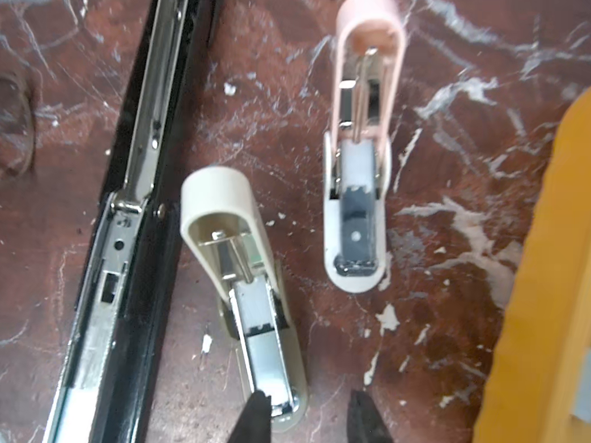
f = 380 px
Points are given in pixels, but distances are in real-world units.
1. Measure how far point (76,177) and point (173,141) are from each other.
5.8 cm
2. Could you estimate how far point (117,335) is from the camera?
15.2 cm
3. Distance of point (50,224) from the lens?
18.5 cm
4. How far does the camera sit from point (310,109)?
18.5 cm
5. Find the real distance, not the image one, between point (50,224) and point (217,159).
8.3 cm
6. what depth is point (173,141) at
16.4 cm
7. How far away does point (217,159) sit from the point where this was shot?
18.5 cm
